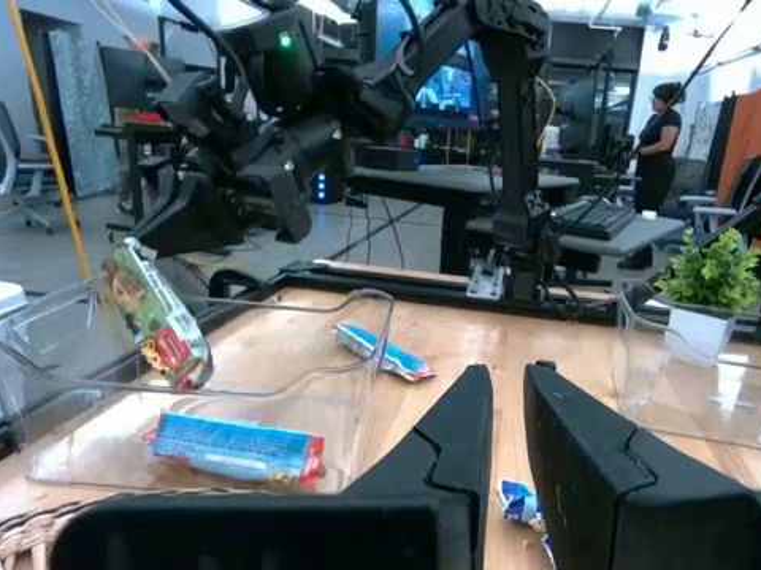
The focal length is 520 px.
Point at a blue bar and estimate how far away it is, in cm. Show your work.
Pixel: (233, 447)
Endpoints: (154, 436), (322, 464)
Apparent size = √((322 - 154)² + (464 - 436)²) = 170 px
Real size ≈ 11.6 cm
Distance from the camera = focal length · real size / apparent size = 520 · 11.6 / 170 = 35.5 cm
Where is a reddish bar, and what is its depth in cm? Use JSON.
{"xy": [154, 311], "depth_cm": 34.4}
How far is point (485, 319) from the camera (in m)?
0.76
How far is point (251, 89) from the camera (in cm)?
39.7
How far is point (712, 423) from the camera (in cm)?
48.3
